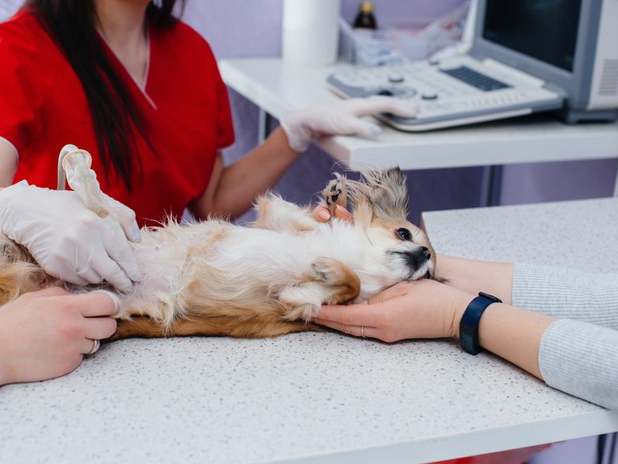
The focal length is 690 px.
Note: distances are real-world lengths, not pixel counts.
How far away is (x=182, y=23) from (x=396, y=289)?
1.12 metres

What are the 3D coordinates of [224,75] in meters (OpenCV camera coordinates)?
(-0.28, -0.51, 2.24)

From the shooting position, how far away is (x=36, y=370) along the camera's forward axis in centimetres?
80

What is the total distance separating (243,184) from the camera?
1.85 m

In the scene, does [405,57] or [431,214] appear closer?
[431,214]

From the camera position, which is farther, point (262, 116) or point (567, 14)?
point (262, 116)

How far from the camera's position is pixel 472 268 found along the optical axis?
3.51 feet

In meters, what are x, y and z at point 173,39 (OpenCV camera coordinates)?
(-0.34, -0.49, 1.73)

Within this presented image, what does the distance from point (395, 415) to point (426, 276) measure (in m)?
0.29

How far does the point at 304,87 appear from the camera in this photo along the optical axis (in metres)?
2.01

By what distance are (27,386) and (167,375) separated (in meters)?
0.16

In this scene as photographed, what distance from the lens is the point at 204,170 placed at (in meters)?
1.74

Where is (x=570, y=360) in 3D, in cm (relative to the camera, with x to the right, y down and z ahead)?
(31, 15, 83)

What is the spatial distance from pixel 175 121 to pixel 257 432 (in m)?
1.05

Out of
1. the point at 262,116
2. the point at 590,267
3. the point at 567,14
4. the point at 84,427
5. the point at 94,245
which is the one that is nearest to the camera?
the point at 84,427

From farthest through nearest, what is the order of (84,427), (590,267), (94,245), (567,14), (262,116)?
1. (262,116)
2. (567,14)
3. (590,267)
4. (94,245)
5. (84,427)

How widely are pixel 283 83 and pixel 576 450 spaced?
143 centimetres

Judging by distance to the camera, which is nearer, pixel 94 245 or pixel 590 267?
pixel 94 245

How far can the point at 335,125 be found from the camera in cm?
159

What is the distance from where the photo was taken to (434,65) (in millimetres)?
2037

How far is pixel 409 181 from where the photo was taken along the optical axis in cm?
267

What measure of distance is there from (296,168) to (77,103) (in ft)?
3.88

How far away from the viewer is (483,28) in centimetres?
215
